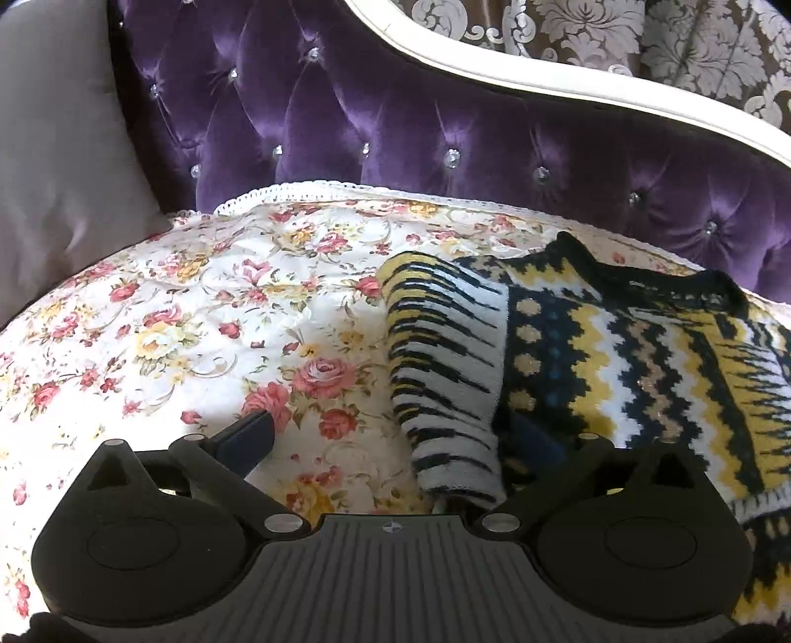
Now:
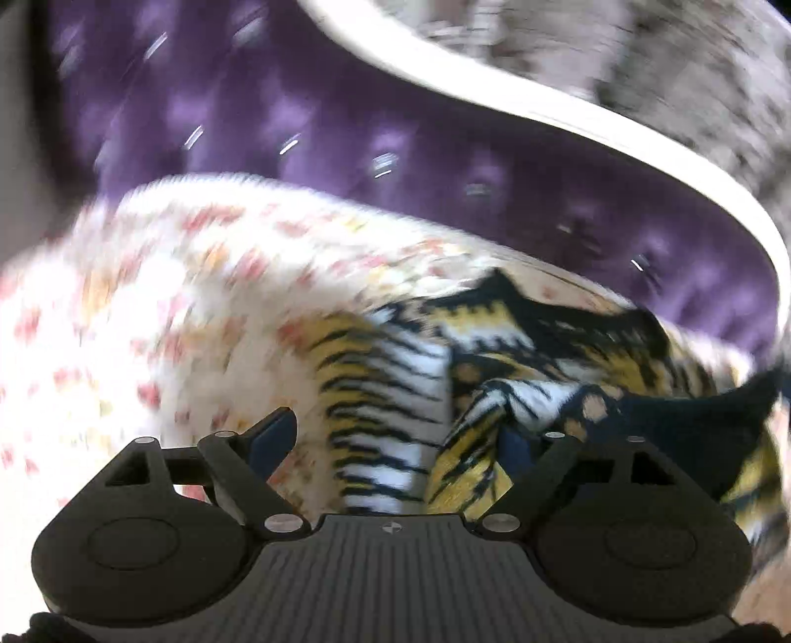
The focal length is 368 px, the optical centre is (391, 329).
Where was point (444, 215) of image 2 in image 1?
[514, 199]
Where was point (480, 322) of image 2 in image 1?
[549, 277]
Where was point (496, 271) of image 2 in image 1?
[563, 233]
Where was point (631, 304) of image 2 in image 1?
[704, 269]
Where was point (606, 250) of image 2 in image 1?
[673, 217]
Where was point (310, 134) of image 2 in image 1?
[381, 137]
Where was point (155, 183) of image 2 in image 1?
[246, 195]
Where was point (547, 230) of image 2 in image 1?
[612, 203]
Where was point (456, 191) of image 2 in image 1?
[521, 176]
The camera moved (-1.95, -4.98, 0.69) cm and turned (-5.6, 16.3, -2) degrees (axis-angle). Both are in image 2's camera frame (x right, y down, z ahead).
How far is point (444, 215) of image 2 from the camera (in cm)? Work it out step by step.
Match in image 1: (514, 199)
Lens distortion: too large to triangulate
Depth ≈ 32.0 cm
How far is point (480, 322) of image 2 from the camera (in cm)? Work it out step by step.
Match in image 1: (549, 277)
Lens distortion: too large to triangulate
Depth ≈ 23.2 cm
